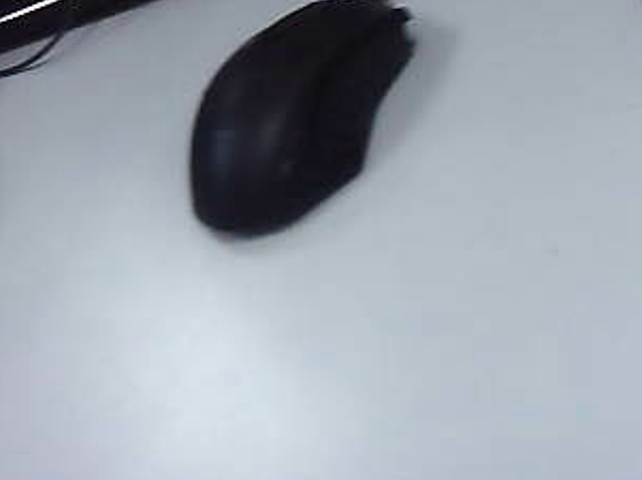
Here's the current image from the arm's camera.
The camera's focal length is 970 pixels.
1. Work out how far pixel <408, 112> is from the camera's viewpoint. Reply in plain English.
The range from the camera to pixel <408, 112> is 35.7 centimetres.
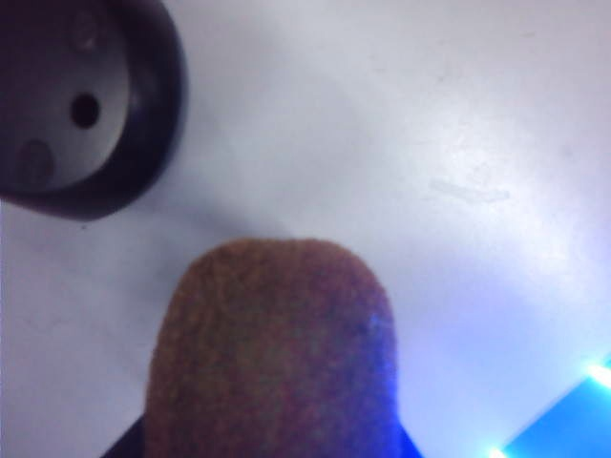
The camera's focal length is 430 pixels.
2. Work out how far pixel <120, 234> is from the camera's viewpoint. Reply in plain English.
The range from the camera to pixel <120, 234> is 12.1 centimetres.
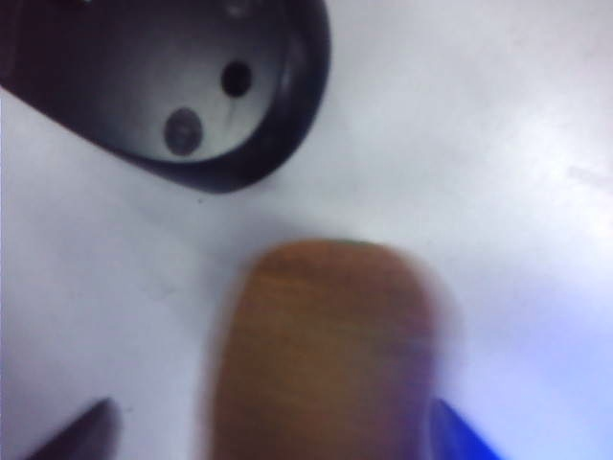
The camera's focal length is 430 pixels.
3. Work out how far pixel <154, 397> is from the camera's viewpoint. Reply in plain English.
The range from the camera to pixel <154, 397> is 13.3 centimetres.
